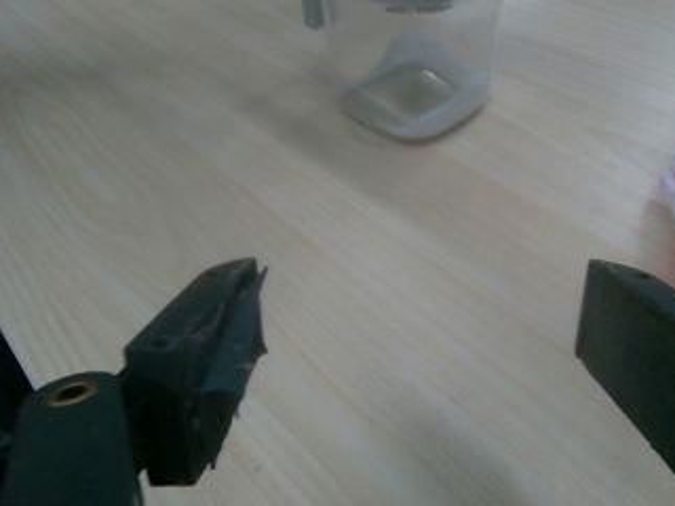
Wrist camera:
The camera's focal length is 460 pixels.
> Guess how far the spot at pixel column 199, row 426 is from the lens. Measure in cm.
approx. 7.0 centimetres
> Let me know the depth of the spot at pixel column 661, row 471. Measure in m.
approx. 0.127 metres
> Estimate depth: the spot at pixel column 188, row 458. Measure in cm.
approx. 6.8 centimetres
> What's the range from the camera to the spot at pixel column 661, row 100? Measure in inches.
approx. 9.2 inches
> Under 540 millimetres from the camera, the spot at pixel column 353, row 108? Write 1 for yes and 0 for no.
1
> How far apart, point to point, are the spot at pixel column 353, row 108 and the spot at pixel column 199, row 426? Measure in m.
approx. 0.205 metres
